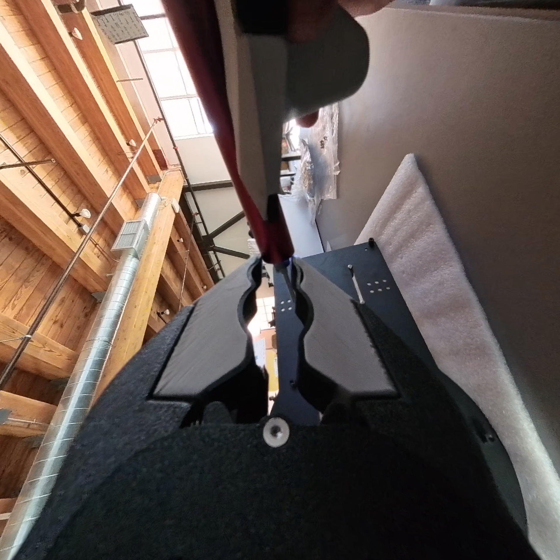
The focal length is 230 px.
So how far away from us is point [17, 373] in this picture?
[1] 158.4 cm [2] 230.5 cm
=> 2
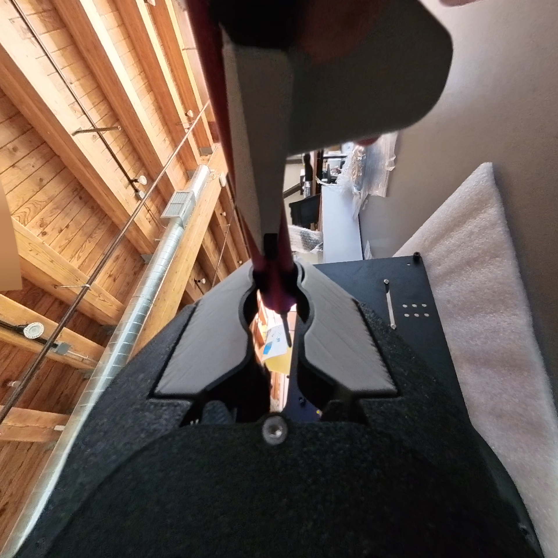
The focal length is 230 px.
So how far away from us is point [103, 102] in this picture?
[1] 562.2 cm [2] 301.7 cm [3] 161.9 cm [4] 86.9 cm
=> 2
